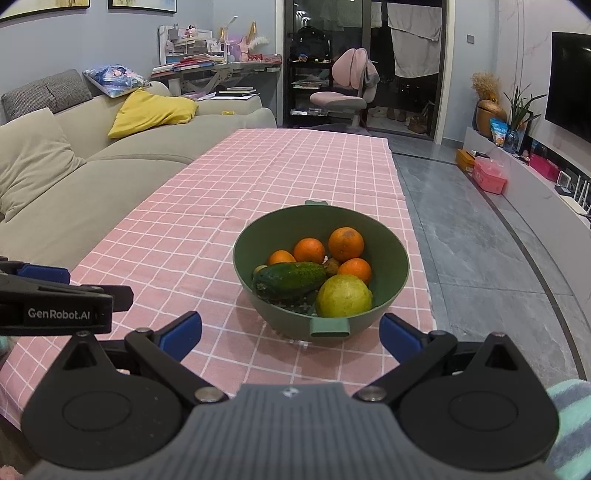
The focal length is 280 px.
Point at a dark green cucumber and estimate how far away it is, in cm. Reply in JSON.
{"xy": [292, 280], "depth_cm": 26.9}
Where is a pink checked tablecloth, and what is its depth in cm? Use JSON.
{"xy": [207, 229], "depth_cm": 47.6}
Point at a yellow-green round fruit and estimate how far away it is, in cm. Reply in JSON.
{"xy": [344, 296], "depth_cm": 27.2}
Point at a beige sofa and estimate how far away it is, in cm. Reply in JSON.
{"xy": [74, 185], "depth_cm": 66.6}
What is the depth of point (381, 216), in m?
0.513
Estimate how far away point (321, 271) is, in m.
0.309
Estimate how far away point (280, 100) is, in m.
2.607
